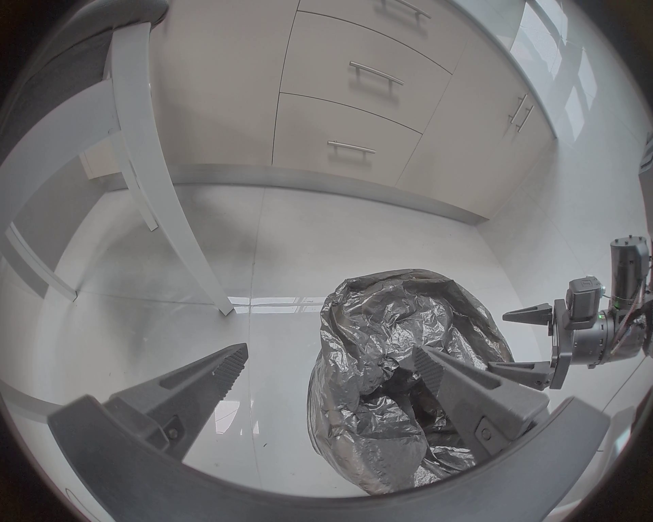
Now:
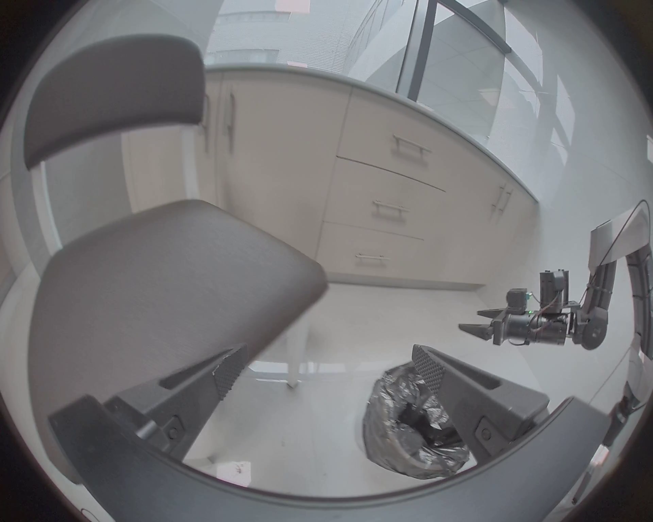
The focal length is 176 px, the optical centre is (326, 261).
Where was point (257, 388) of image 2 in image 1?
[180, 315]
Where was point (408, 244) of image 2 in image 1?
[401, 137]
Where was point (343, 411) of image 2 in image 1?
[294, 351]
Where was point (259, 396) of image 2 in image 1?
[180, 325]
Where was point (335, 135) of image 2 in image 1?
out of view
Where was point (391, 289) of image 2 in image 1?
[377, 204]
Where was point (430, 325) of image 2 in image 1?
[423, 250]
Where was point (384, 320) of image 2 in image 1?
[365, 236]
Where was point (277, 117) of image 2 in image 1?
out of view
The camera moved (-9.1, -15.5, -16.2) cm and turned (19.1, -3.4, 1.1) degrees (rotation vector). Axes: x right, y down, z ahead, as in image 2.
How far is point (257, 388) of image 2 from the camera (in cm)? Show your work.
Match in image 1: (180, 315)
Lens distortion: too large to triangulate
Depth by eye ≈ 42.3 cm
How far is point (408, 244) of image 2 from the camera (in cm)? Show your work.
Match in image 1: (401, 137)
Lens distortion: too large to triangulate
Depth by eye ≈ 71.7 cm
